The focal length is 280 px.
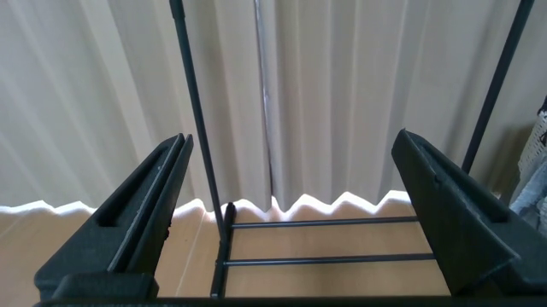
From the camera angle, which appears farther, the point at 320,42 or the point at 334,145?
the point at 334,145

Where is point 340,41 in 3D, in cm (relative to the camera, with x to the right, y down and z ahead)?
(19.6, -31.9, 80.0)

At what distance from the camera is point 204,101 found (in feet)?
3.02

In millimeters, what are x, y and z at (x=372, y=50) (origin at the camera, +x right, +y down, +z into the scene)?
(291, -295, 810)

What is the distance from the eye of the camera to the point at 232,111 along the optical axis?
956 mm

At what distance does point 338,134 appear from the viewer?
3.169 ft

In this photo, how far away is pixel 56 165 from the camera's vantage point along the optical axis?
108.2 centimetres

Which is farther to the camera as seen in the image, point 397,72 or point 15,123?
point 15,123

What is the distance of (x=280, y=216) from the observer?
1120 millimetres

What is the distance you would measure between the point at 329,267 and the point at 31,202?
4.257 ft

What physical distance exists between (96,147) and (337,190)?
36.69 inches

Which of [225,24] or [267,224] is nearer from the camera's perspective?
[225,24]

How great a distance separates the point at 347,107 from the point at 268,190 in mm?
434

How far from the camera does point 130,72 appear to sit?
2.840ft

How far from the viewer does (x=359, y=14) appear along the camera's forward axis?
30.05 inches

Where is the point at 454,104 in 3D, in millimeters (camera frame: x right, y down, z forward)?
(584, -152, 889)

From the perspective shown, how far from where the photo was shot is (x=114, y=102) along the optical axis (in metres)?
0.96

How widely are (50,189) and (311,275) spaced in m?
1.12

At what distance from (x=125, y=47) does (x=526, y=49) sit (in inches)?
45.02

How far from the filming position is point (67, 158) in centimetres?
106.1

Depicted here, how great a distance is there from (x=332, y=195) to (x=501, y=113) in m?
0.61
